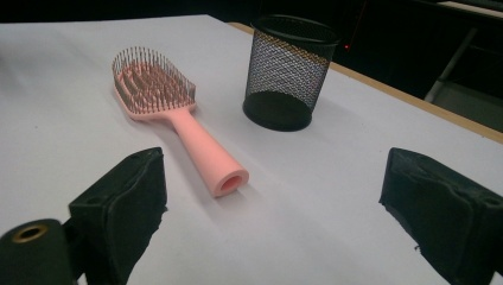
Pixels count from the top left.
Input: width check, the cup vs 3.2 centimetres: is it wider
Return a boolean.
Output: True
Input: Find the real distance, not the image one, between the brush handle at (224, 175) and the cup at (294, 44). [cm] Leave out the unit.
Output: 13.1
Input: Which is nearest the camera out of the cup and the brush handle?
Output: brush handle
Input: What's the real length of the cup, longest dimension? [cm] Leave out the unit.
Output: 12.8
